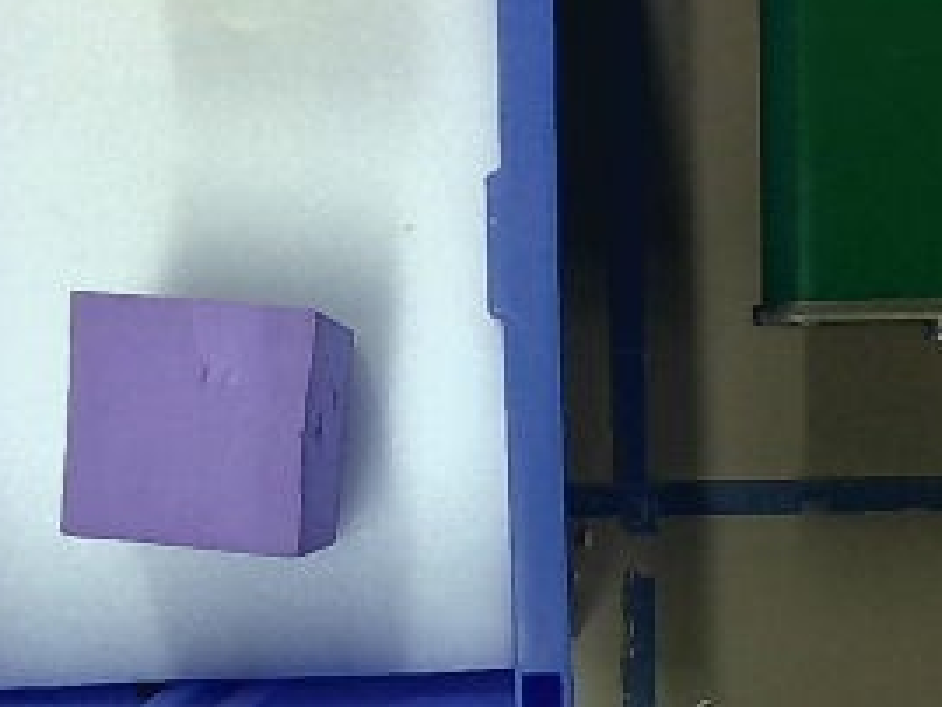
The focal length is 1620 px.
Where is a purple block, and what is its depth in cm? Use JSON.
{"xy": [204, 400], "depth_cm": 39.4}
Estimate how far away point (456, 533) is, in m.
0.432
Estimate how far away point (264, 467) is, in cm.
39.4
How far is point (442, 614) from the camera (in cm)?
43.3
